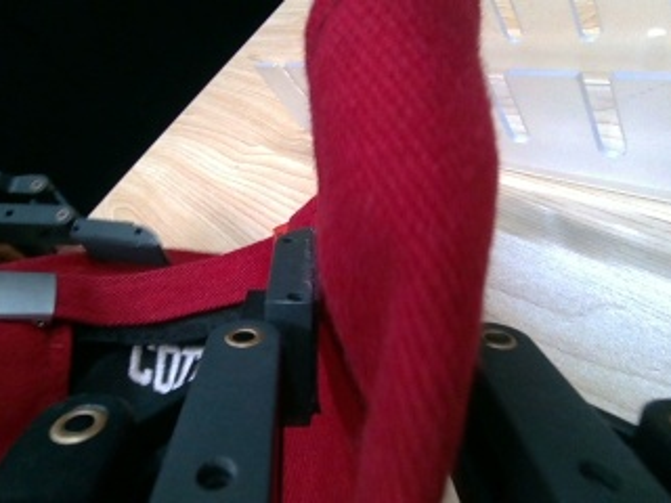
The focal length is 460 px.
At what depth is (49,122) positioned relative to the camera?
0.846 meters

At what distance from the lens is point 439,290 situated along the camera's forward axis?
6.2 cm

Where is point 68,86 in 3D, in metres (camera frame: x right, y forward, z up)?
(-0.512, 0.837, 0.315)

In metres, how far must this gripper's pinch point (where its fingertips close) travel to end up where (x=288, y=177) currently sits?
0.235

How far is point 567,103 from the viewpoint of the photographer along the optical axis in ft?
0.572

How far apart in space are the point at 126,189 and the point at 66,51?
0.529 metres

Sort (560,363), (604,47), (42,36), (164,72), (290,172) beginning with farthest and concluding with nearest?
(164,72), (42,36), (290,172), (604,47), (560,363)

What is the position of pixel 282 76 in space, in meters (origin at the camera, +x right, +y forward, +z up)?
(-0.036, 0.298, 0.115)

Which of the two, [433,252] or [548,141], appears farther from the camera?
[548,141]

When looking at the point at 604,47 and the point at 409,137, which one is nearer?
the point at 409,137

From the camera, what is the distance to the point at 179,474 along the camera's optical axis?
48 millimetres

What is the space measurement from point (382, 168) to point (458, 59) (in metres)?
0.018

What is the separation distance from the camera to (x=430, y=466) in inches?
2.41

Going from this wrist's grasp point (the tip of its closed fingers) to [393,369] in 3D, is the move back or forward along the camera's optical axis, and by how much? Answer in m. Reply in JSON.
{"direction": "back", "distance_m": 0.049}

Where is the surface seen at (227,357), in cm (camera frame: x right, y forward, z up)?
(-1.7, 7.0, -1.7)

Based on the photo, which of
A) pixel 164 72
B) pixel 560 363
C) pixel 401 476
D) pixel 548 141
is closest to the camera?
pixel 401 476

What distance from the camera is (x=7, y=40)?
2.482 feet

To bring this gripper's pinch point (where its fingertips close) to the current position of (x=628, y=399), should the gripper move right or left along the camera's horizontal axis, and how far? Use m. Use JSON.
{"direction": "right", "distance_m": 0.099}

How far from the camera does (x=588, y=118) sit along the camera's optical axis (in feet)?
0.575

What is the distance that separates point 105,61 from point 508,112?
0.887 metres

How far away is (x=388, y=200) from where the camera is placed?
0.064 metres

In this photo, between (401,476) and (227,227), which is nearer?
(401,476)

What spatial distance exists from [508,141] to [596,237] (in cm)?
5.7

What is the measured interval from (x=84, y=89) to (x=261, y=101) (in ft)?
2.044

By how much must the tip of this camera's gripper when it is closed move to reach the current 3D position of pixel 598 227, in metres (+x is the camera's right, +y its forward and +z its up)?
(0.110, 0.087, 0.017)

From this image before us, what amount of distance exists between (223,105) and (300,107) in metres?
0.169

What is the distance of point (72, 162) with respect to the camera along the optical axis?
0.901 m
